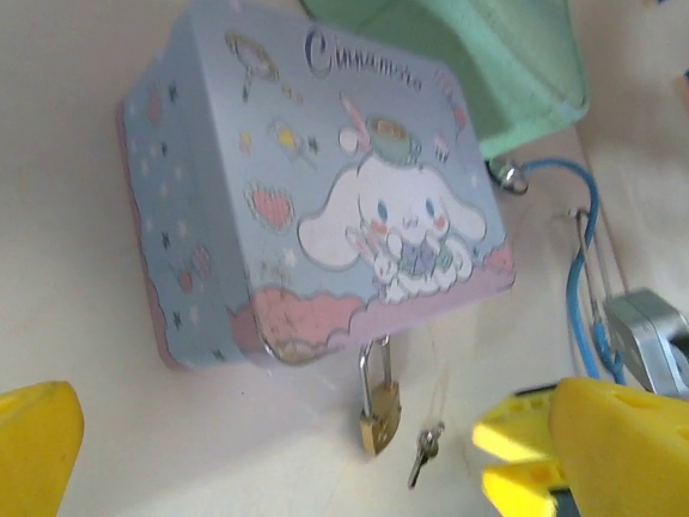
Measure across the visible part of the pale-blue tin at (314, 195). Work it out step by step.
True span ≈ 12.6 cm
Edge pixels: (279, 12), (343, 346)
Apparent span = √((343 − 279)² + (346 − 12)²) = 340 px
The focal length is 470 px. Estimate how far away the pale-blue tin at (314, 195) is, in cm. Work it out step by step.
Depth = focal length × true span ÷ apparent span = 470 × 12.6 ÷ 340 = 17.4 cm
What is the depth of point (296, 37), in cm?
18.3
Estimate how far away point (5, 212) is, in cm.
16.7
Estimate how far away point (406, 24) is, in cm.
31.1
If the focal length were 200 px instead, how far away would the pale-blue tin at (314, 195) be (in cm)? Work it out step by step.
Depth = focal length × true span ÷ apparent span = 200 × 12.6 ÷ 340 = 7.4 cm
